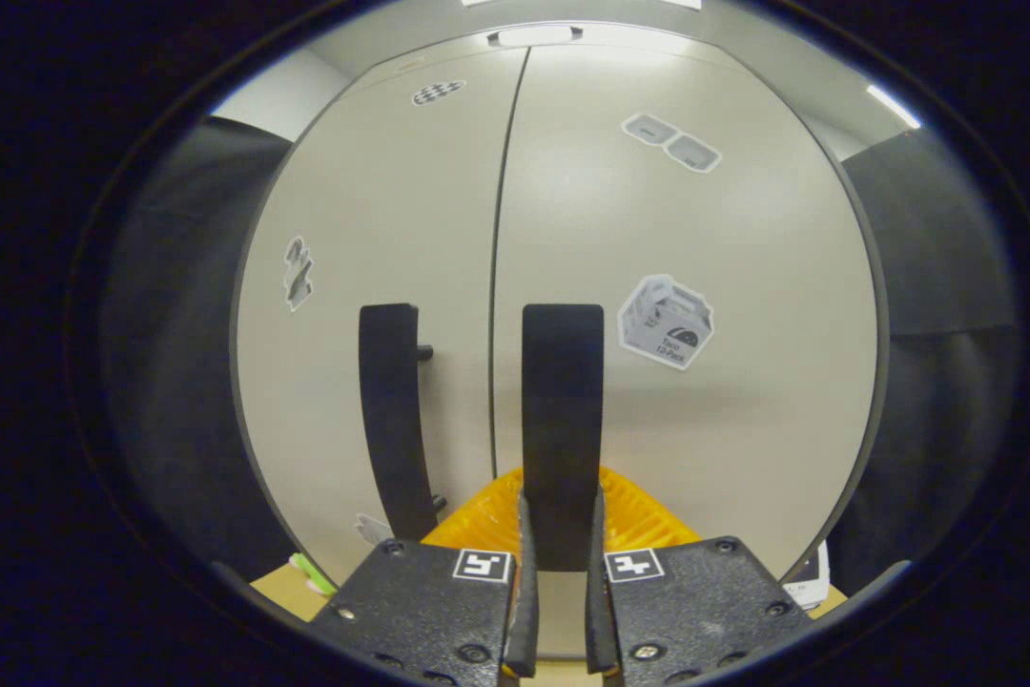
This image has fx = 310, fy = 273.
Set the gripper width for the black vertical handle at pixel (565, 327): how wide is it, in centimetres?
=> about 2.7 cm
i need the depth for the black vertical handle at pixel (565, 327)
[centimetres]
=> about 10.0 cm
